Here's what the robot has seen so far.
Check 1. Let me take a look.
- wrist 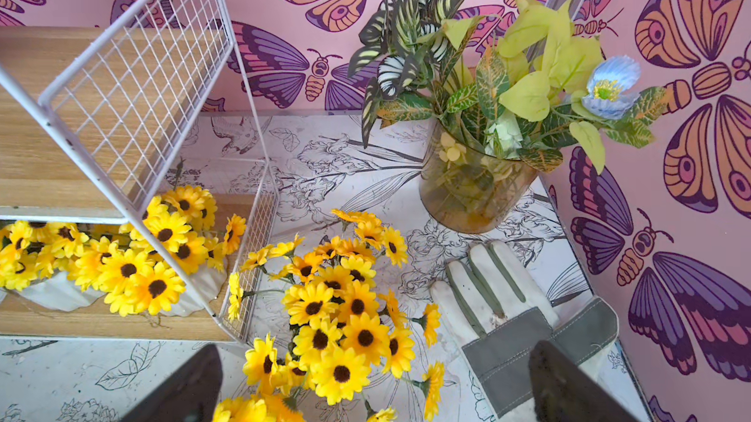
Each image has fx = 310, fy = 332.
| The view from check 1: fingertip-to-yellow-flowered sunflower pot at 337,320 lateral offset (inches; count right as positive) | -1.2 |
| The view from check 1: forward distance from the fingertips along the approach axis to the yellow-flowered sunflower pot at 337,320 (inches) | 4.6 |
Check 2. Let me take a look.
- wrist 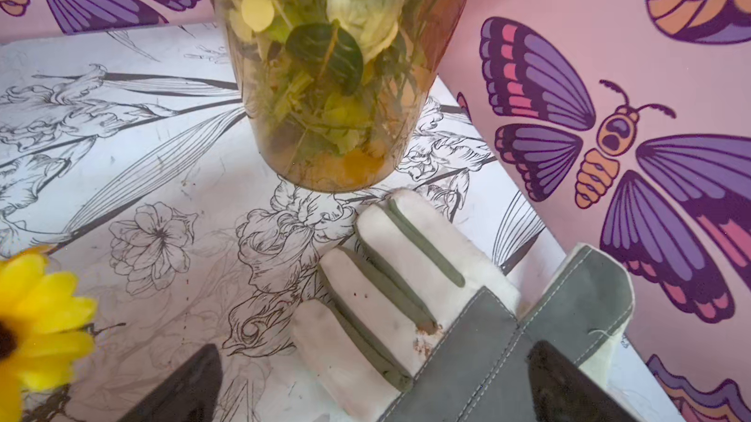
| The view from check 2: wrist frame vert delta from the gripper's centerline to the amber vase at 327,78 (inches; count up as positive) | 2.3 |
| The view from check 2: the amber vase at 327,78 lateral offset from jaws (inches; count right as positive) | -1.1 |
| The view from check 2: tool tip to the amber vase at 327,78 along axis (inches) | 4.6 |
